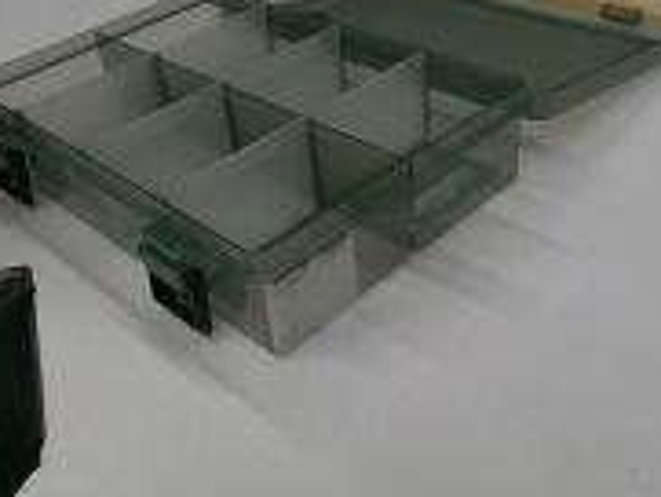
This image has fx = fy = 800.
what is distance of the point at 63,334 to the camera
Approx. 26.7 cm.
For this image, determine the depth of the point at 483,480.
Approx. 20.5 cm.
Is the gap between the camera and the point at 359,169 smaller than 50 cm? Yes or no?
Yes.
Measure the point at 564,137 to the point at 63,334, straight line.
Approx. 21.0 cm.
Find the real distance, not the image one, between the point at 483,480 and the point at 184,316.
Approx. 10.7 cm.
